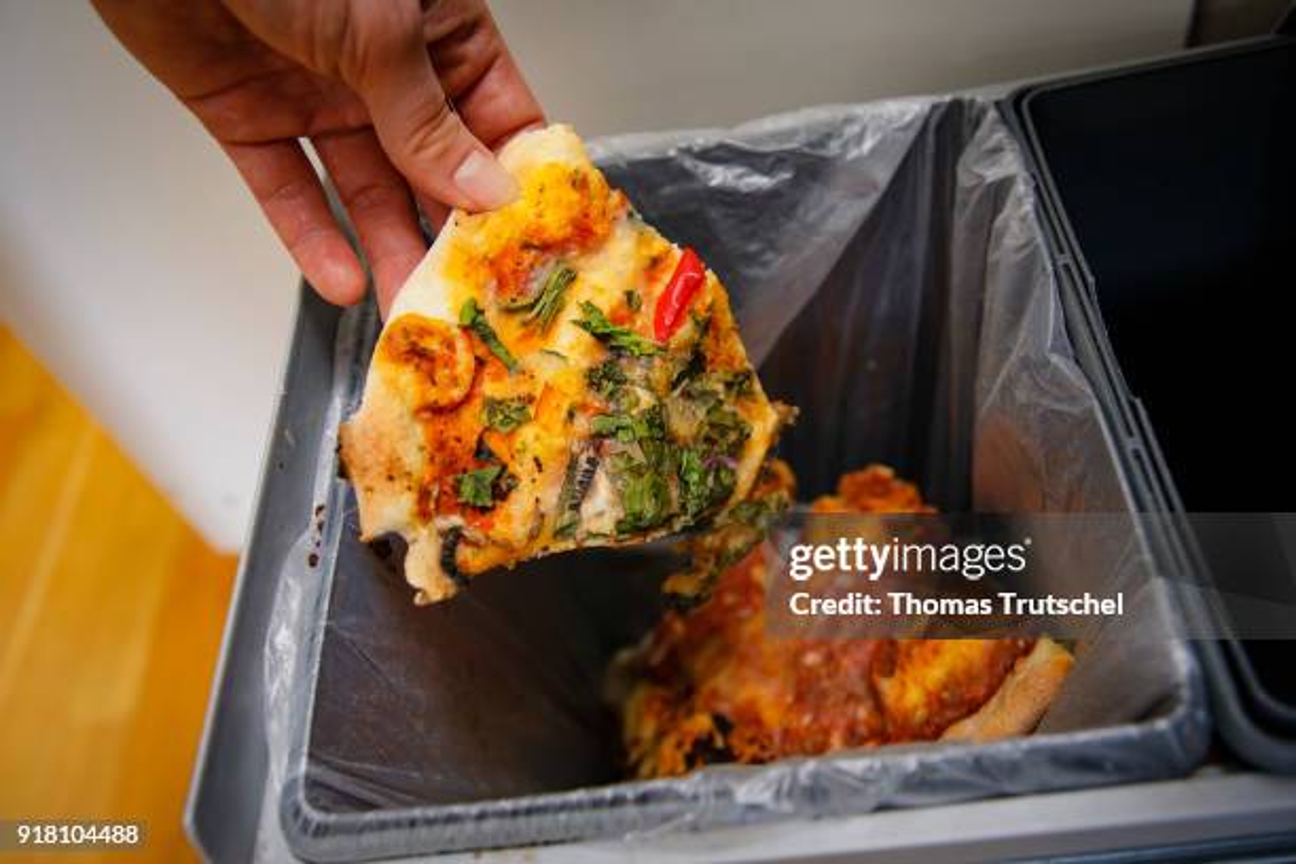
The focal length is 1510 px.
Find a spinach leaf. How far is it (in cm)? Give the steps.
Position in the image: (615, 333)
Edge pixels: (581, 312), (653, 354)
Apparent size = √((653 - 581)² + (354 - 312)²) = 83 px
True size ≈ 2.6 cm
Depth = focal length × true size / apparent size = 1510 × 2.6 / 83 = 47.3 cm
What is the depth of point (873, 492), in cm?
61.5
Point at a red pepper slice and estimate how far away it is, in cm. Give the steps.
Position in the image: (678, 295)
Edge pixels: (657, 339), (695, 253)
Apparent size = √((695 - 657)² + (339 - 253)²) = 94 px
True size ≈ 3.0 cm
Depth = focal length × true size / apparent size = 1510 × 3.0 / 94 = 48.2 cm
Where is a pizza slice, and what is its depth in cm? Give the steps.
Position in the image: (553, 384)
Edge pixels: (405, 574), (676, 248)
Apparent size = √((676 - 405)² + (574 - 248)²) = 424 px
True size ≈ 13.2 cm
Depth = focal length × true size / apparent size = 1510 × 13.2 / 424 = 47.0 cm
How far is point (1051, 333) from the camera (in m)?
0.483
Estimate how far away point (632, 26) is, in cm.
56.0
